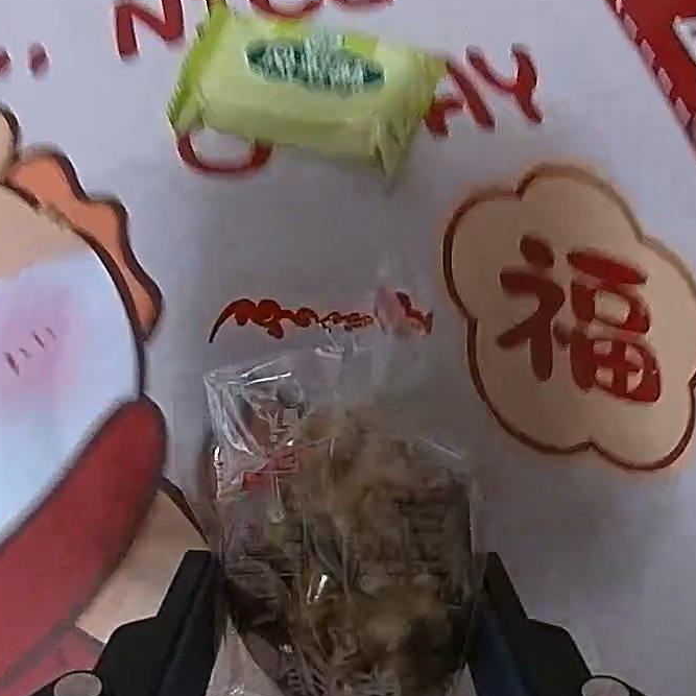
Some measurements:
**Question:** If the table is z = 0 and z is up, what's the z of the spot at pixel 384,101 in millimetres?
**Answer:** 17 millimeters

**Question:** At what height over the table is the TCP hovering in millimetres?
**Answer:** 23 millimeters

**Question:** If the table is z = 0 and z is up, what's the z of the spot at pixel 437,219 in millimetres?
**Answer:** 0 millimeters

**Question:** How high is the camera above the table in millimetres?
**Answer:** 158 millimeters

